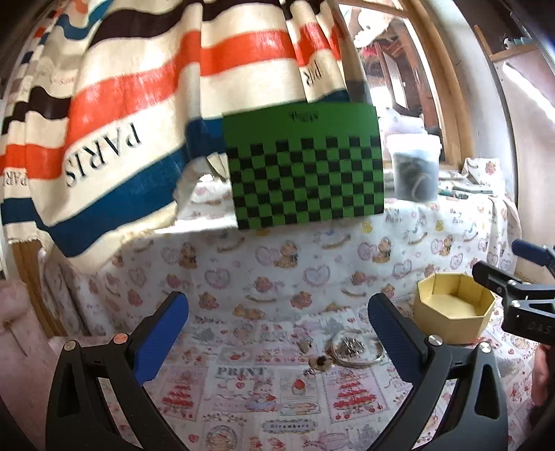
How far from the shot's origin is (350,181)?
0.220 m

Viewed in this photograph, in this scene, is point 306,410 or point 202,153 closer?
point 306,410

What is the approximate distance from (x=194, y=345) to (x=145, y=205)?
0.639ft

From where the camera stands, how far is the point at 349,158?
0.212 meters

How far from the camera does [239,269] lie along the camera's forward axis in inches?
10.60

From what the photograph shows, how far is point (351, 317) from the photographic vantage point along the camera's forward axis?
264 millimetres

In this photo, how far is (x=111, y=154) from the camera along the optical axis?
19.2 cm

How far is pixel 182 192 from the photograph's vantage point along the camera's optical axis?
238 millimetres

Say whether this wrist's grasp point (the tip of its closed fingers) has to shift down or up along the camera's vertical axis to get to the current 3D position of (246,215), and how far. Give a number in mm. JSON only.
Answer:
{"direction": "up", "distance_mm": 52}

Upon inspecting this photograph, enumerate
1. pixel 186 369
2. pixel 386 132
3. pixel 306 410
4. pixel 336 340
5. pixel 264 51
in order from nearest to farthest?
pixel 306 410 < pixel 186 369 < pixel 336 340 < pixel 264 51 < pixel 386 132

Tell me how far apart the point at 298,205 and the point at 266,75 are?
229mm

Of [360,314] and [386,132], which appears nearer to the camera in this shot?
[360,314]

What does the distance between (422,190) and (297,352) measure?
0.286 metres

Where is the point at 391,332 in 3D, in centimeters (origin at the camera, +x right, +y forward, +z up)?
(5.1, 7.6, -4.4)

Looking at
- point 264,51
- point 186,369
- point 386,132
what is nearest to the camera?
point 186,369

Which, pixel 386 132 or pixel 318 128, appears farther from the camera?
pixel 386 132

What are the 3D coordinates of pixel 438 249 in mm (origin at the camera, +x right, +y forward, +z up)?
(259, 268, -29)

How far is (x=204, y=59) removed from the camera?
248 millimetres

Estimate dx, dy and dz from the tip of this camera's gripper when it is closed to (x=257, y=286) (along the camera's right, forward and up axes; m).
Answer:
(-0.025, 0.145, -0.038)

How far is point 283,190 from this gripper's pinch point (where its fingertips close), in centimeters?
12.1

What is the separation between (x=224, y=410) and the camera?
0.141 m

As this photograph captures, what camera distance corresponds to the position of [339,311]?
281mm

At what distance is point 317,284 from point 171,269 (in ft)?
0.670

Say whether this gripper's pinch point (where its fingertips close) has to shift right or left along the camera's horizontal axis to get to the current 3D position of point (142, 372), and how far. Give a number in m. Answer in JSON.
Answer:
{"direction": "left", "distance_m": 0.048}

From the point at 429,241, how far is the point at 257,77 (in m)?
0.372

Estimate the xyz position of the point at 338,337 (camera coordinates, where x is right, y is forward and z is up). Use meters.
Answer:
(0.077, 0.234, -0.131)

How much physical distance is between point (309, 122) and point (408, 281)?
27.0 centimetres
